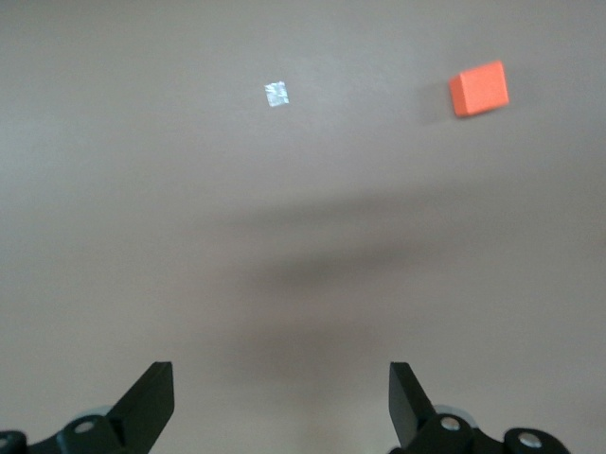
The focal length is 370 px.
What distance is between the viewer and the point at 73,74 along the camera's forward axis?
1.655 ft

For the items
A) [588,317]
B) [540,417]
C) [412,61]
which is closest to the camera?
[412,61]

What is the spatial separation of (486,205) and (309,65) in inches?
12.29

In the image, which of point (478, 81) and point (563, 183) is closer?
point (478, 81)

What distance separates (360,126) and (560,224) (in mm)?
317

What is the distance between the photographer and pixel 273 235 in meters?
0.547

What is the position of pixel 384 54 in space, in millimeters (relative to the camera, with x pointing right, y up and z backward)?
(103, 230, -475)

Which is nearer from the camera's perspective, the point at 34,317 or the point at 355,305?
the point at 355,305

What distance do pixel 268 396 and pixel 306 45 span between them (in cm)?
54.7

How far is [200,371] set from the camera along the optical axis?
0.615 m

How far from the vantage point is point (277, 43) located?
479 mm

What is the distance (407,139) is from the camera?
1.641 feet

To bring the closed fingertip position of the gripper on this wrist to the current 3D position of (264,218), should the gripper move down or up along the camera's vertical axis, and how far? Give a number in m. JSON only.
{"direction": "up", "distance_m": 0.080}

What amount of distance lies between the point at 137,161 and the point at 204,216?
12.3cm

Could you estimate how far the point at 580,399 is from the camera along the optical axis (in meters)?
0.586

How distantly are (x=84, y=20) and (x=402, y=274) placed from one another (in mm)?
565

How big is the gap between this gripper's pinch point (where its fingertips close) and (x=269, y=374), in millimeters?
480

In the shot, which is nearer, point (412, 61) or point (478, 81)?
point (478, 81)

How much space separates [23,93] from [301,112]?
1.299 ft

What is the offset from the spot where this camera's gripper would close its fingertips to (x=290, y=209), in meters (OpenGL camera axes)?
(-0.013, 0.094, -0.371)

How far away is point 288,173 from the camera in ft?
1.712

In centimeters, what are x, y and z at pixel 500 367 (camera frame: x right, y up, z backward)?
(31.0, -21.7, -57.9)

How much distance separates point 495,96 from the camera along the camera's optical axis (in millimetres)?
439

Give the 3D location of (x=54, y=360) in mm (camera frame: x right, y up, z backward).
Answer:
(-435, -224, -628)

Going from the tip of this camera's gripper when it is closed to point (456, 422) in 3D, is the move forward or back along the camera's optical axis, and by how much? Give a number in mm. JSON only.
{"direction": "back", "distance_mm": 61}

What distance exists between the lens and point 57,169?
54.1 cm

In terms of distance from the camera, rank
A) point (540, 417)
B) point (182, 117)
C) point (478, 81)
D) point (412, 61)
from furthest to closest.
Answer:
1. point (540, 417)
2. point (182, 117)
3. point (412, 61)
4. point (478, 81)
